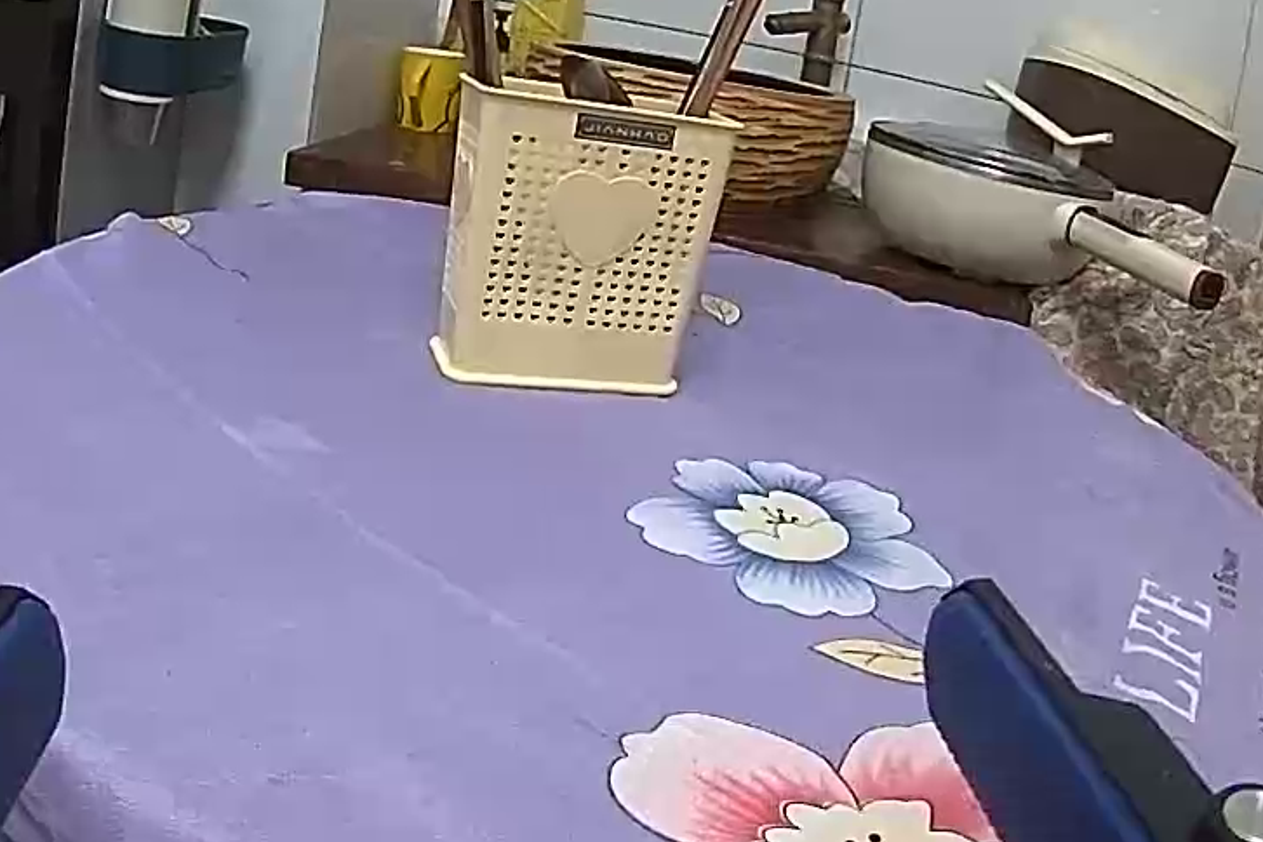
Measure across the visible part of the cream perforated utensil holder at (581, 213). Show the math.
Physical size ~ 13.8 cm
Opposite edges: (449, 228), (701, 263)
Size in the image = sqrt((701 - 449)**2 + (263 - 228)**2) = 254 px
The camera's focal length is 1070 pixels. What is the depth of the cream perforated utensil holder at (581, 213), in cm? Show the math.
Depth = focal length * physical size / size in the image = 1070 * 13.8 / 254 = 58.1 cm
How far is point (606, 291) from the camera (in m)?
0.568
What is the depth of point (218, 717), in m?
0.281
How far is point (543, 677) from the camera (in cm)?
32.6
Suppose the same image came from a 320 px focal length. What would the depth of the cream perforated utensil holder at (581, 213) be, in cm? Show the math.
Depth = focal length * physical size / size in the image = 320 * 13.8 / 254 = 17.4 cm
